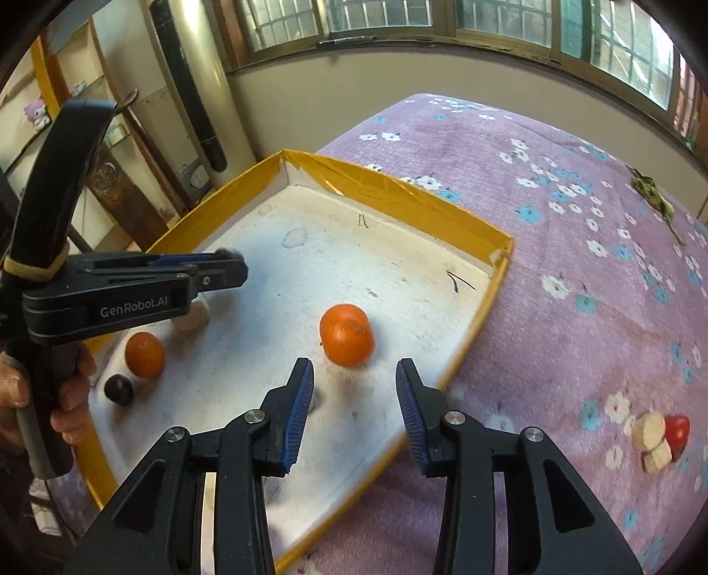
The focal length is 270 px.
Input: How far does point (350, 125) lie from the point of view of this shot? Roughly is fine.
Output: 49 inches
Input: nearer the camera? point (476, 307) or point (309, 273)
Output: point (476, 307)
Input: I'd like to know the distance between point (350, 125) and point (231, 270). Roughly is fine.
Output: 55 inches
